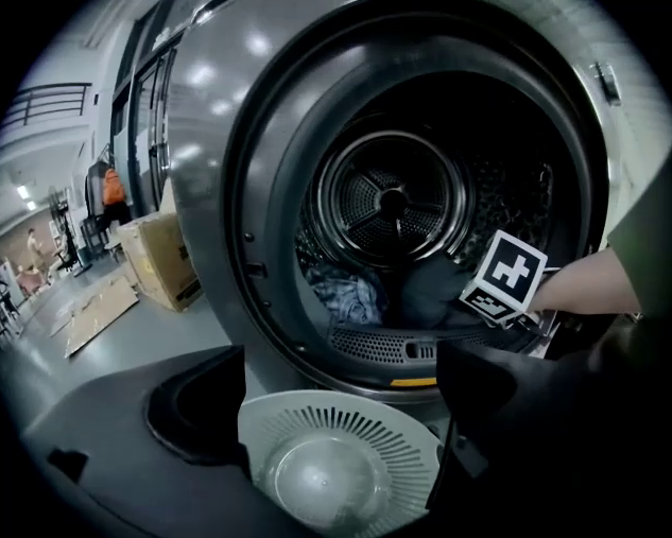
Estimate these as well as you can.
Can you see whether point <330, 197> or point <435, 299> is farther from the camera?
=> point <330, 197>
What is the distance between point <262, 189> and point <401, 397>, measured point to point, in centimeters? Digits only.
=> 34.3
Let me know the depth of point <424, 293>. Answer in centimeters. Digits only.
=> 33.0
What's the depth of point <401, 397> in this frame, in centimeters? Digits only.
=> 22.0
What's the camera depth reading for point <262, 189>, in centimeters? Digits only.
=> 10.1
In this picture, how far from the camera is point <376, 203>, in centimeters? Digits only.
=> 51.8
Kindly provide the distance between point <435, 299> and point <376, 203>. Answer in centimeters. Digits only.
=> 36.8
What's the camera depth reading for point <311, 171>, in centimeters? Digits only.
=> 9.7
